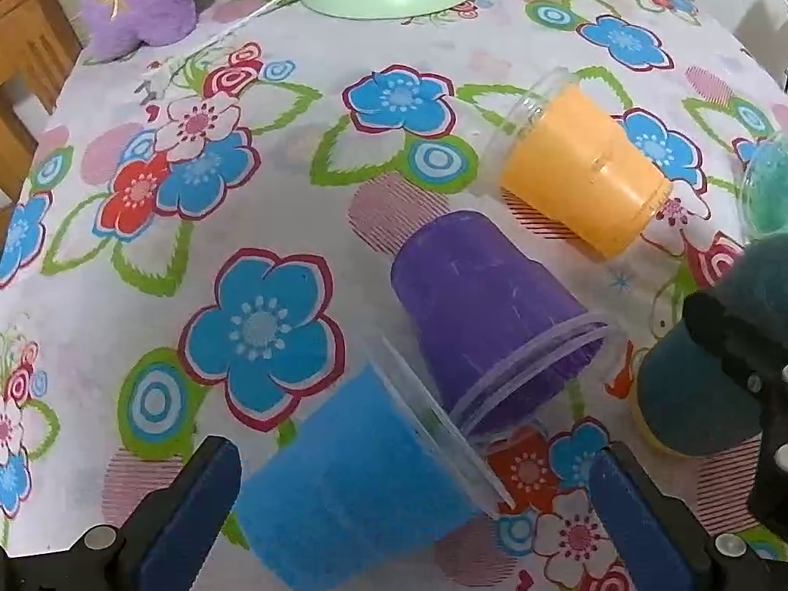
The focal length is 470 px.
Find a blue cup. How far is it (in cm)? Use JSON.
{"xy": [379, 477], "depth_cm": 13.0}
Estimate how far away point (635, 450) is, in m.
0.190
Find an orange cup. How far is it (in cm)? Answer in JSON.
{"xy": [568, 159], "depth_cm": 19.2}
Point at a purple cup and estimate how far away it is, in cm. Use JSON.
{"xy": [505, 336], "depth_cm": 14.4}
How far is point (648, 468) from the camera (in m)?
0.186
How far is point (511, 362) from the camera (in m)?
0.135
